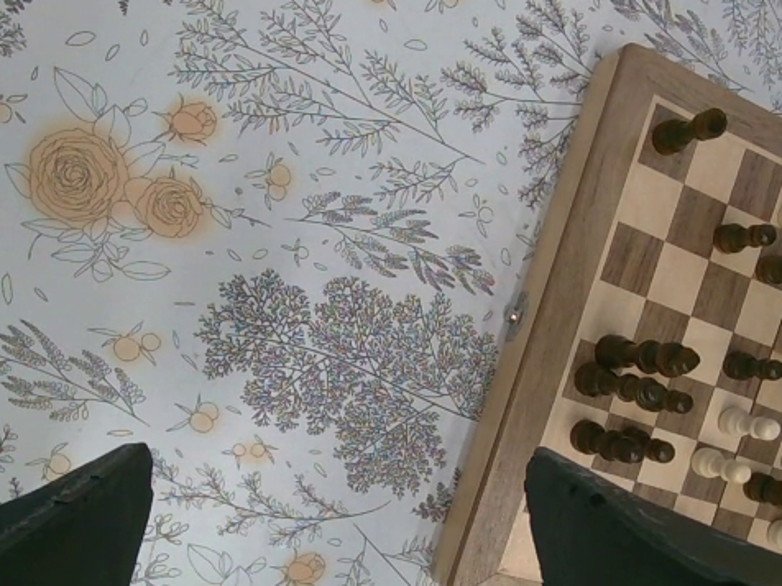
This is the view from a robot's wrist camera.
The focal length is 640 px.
If I flick the board at (552, 312) sideways toward whichever left-or-right border of the image is closest, does it go left or right?
[1] right
[2] left
[1]

In a per-half count of items, which half's total, left or right, does the board at (552, 312) add to?
[1] left
[2] right
[2]

